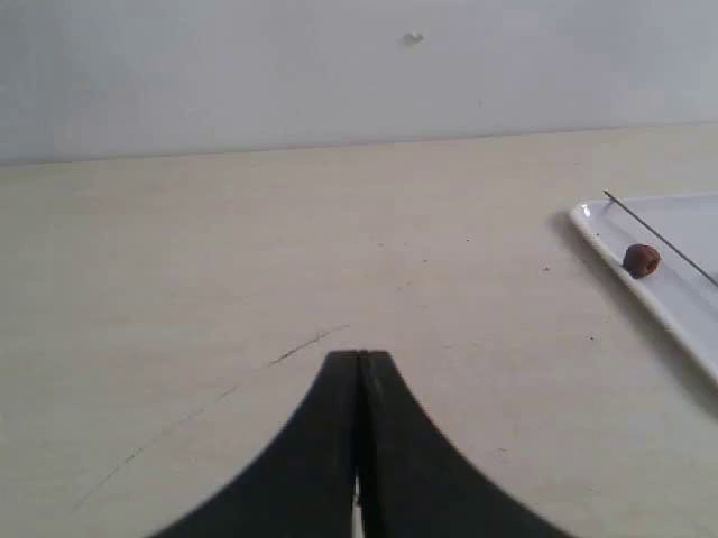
Report the depth value at the spot at column 454, row 130. [m] Just the number.
Answer:
0.705
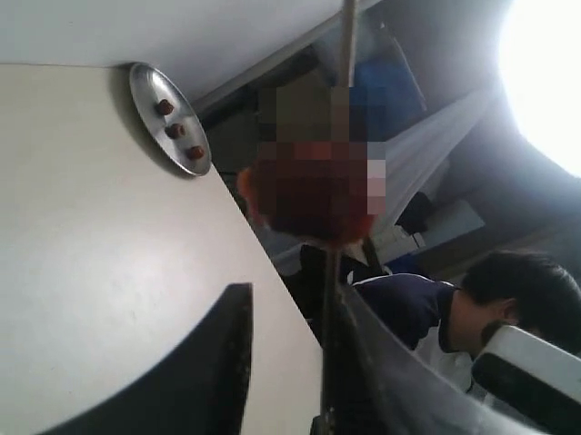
Report the depth value at the spot at column 25, row 52. [m] Just the number.
Answer:
0.468
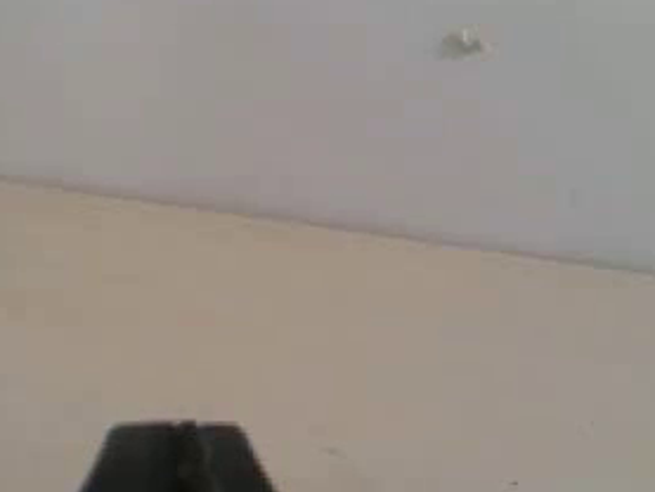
Report the depth value at the spot at column 178, row 438. [m] Just the number.
Answer:
0.112
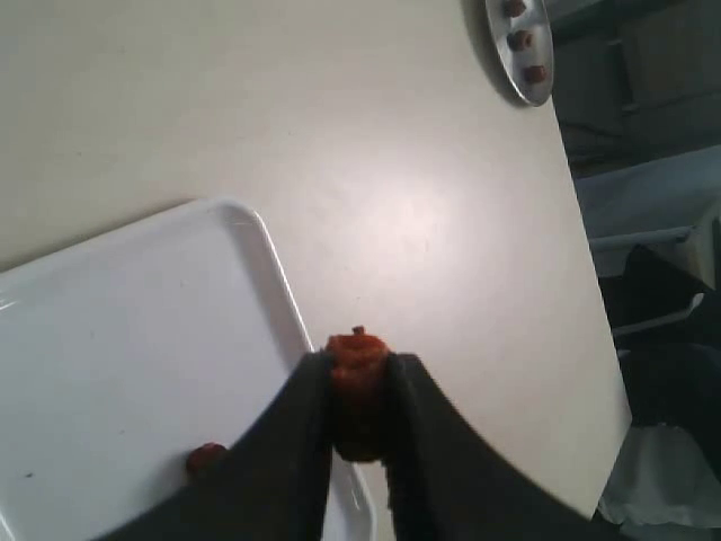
Report the depth value at the spot at column 112, row 207. [m] Just the number.
Answer:
0.282
